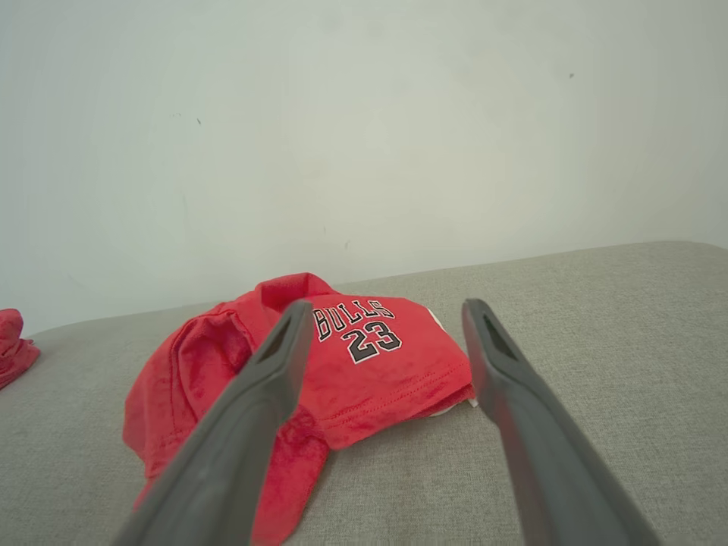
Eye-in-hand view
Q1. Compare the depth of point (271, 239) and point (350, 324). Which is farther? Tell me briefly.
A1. Point (271, 239).

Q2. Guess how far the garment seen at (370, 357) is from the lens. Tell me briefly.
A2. Roughly 23.4cm from the viewpoint.

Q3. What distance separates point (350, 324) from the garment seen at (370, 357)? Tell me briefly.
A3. I get 3.6cm.

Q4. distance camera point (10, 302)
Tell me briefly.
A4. 85.6cm or so.

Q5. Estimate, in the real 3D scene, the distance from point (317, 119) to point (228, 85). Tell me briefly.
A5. Just about 14.5cm.

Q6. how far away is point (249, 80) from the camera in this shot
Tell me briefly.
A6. Approximately 60.4cm.

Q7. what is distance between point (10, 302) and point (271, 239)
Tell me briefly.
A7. Somewhere around 64.3cm.

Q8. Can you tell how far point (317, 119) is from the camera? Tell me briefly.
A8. Estimated at 60.6cm.

